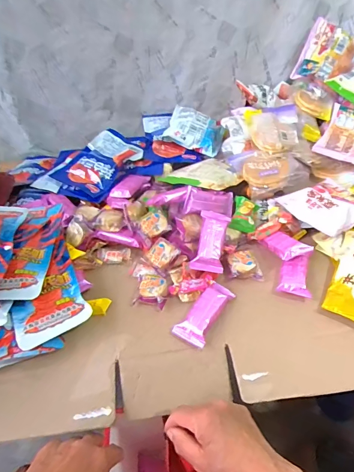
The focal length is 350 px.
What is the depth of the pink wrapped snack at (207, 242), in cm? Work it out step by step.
Edge pixels: (215, 212), (205, 272)
True size ≈ 9.0 cm
Size in the image = √((215 - 205)² + (272 - 212)²) = 61 px
Depth = focal length · true size / size in the image = 350 · 9.0 / 61 = 51.6 cm
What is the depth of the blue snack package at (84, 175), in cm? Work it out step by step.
Edge pixels: (58, 169), (102, 200)
True size ≈ 10.6 cm
Size in the image = √((102 - 58)² + (200 - 169)²) = 54 px
Depth = focal length · true size / size in the image = 350 · 10.6 / 54 = 68.7 cm
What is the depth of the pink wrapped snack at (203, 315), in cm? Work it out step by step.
Edge pixels: (221, 285), (185, 342)
True size ≈ 9.2 cm
Size in the image = √((221 - 185)² + (342 - 285)²) = 67 px
Depth = focal length · true size / size in the image = 350 · 9.2 / 67 = 48.1 cm
